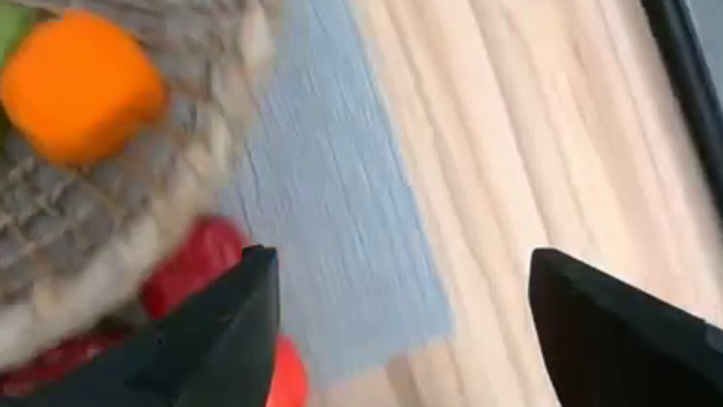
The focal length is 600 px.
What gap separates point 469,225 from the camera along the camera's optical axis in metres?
0.385

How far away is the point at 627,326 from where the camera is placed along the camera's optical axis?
0.076 meters

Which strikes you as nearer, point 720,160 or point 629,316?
point 629,316

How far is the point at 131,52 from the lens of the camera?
293 millimetres

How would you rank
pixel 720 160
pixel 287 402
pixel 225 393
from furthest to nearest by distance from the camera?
pixel 720 160 → pixel 287 402 → pixel 225 393

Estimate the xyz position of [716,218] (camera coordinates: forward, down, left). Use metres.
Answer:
(0.428, 0.010, -0.252)

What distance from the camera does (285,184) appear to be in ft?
1.181

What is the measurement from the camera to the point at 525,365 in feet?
1.277

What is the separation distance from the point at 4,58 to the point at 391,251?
0.233 meters

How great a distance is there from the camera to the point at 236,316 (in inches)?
3.08

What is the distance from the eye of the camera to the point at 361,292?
0.367 metres

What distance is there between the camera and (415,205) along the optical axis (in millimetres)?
378

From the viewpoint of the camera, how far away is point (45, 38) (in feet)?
0.919

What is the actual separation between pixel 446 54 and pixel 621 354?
1.089ft

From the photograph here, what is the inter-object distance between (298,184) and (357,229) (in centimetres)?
4.5

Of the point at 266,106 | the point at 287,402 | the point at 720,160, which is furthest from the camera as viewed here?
the point at 720,160

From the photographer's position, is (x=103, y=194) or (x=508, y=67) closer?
(x=103, y=194)

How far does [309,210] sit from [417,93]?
0.333 feet

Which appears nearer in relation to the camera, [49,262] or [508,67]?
[49,262]

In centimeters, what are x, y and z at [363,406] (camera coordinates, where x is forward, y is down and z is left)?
(36.4, 11.9, -0.1)

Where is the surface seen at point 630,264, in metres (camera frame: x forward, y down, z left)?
(0.409, 0.041, -0.182)

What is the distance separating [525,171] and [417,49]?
0.107 m

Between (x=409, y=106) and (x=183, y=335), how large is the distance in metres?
0.322
